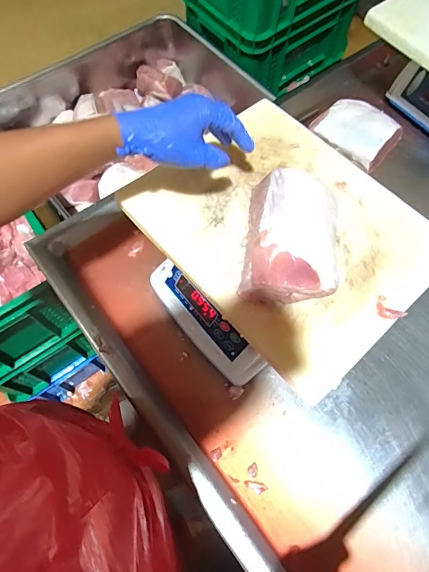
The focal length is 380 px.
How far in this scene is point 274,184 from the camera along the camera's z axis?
0.486 meters

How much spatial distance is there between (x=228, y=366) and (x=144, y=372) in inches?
5.99

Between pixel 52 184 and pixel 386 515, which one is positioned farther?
pixel 386 515

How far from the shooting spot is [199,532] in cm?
123.2

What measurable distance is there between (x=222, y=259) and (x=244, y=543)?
372 millimetres

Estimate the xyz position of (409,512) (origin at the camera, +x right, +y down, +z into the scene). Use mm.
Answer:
(280, 324, 546)

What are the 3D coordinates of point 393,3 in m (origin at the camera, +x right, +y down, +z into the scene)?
(0.348, -0.548, 0.740)

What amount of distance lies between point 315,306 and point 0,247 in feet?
2.360

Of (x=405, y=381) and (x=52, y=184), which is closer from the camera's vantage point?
(x=52, y=184)

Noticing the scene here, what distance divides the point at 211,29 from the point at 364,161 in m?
0.751

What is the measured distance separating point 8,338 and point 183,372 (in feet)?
1.501

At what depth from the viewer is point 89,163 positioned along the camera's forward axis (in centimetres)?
38.4

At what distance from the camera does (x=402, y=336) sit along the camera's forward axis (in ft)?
2.093

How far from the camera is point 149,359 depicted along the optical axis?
0.624 m

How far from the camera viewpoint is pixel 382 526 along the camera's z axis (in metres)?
0.538

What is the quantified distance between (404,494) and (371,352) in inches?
8.15

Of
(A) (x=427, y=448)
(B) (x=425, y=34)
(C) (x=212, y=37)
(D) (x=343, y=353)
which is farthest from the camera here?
(C) (x=212, y=37)

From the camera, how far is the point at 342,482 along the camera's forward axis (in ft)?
1.835

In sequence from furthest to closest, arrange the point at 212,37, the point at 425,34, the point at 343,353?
1. the point at 212,37
2. the point at 425,34
3. the point at 343,353

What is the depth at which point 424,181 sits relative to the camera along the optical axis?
798 millimetres

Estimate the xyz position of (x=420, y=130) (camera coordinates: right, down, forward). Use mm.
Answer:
(460, -348, 852)

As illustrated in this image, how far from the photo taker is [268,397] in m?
0.601

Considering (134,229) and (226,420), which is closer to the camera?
(226,420)
